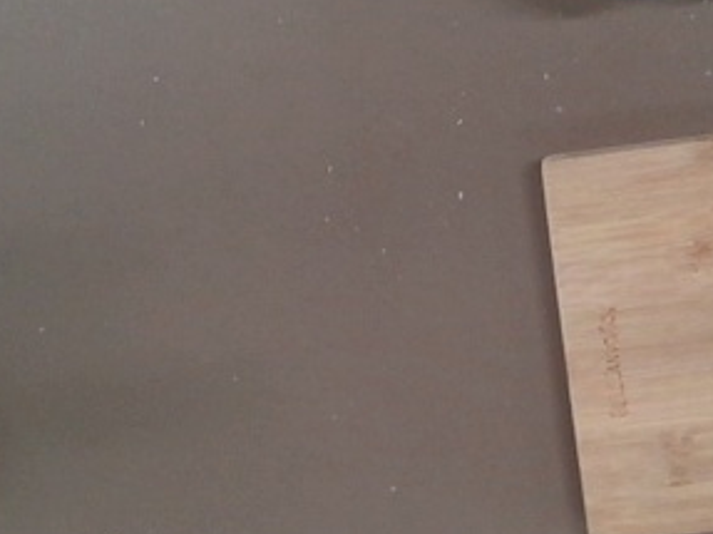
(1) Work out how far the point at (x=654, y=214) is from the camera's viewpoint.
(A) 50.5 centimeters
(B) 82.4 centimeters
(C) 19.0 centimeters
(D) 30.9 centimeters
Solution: A
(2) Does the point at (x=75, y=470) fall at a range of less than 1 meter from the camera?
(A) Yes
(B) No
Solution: A
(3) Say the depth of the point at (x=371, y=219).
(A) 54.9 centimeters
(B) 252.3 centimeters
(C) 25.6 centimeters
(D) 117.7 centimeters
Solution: A
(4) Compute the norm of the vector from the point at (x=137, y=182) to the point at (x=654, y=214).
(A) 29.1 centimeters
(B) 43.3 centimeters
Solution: A
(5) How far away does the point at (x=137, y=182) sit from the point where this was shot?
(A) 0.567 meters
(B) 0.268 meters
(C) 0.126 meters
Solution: A
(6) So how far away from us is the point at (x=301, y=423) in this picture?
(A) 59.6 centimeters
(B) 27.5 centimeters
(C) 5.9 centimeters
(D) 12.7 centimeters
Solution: A
